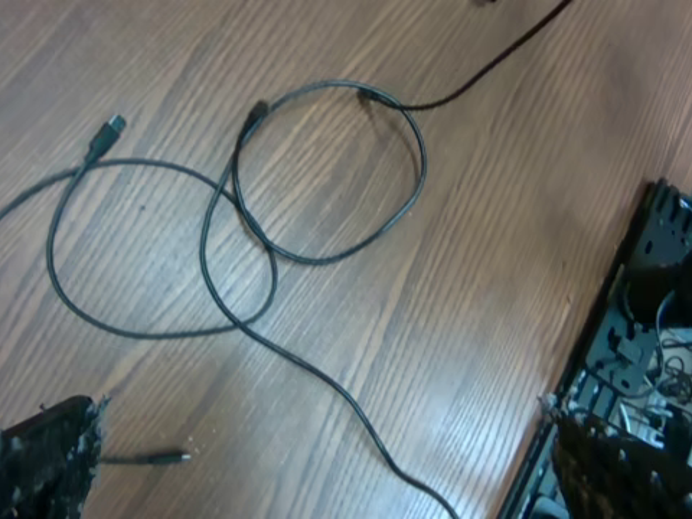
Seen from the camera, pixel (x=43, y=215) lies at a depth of 15 inches.
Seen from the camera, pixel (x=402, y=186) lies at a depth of 19 inches.
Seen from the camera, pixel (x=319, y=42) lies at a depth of 19 inches.
